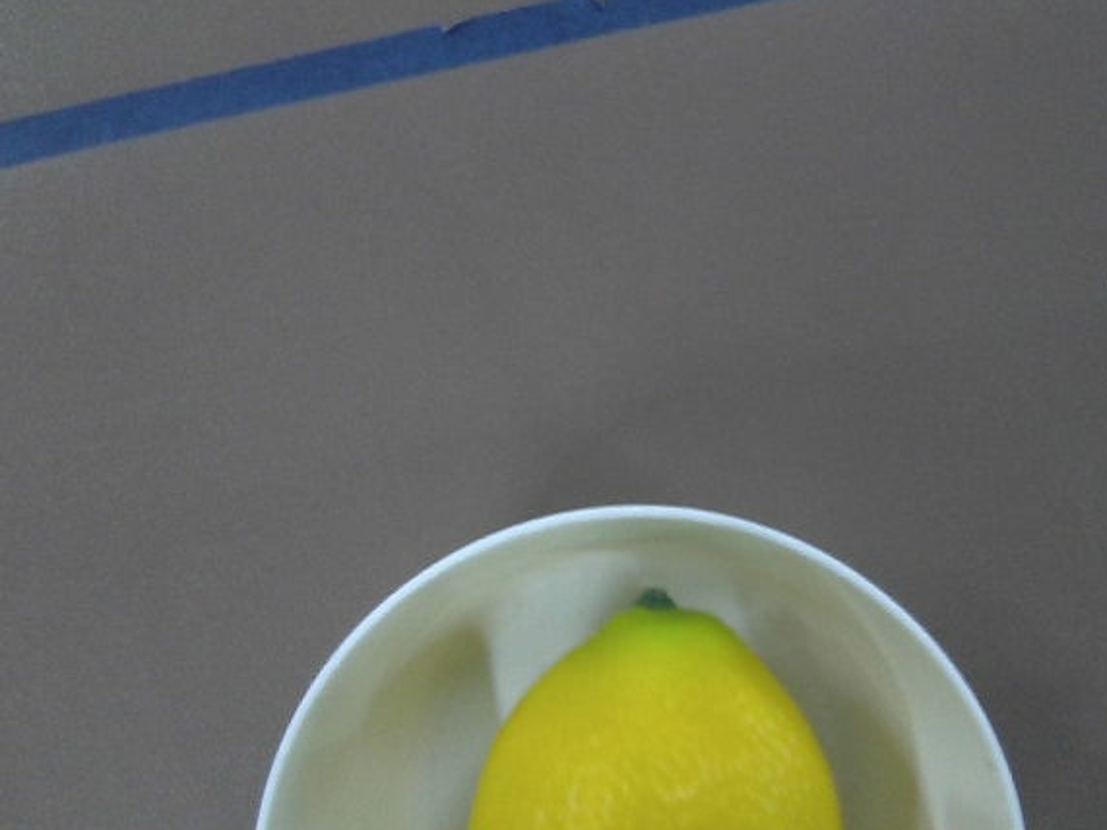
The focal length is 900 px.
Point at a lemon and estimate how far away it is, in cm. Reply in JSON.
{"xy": [656, 766], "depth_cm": 13.2}
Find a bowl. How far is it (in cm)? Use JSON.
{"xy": [363, 811], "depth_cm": 16.0}
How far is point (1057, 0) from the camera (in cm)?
17.9
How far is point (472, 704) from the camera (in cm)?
17.4
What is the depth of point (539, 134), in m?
0.18
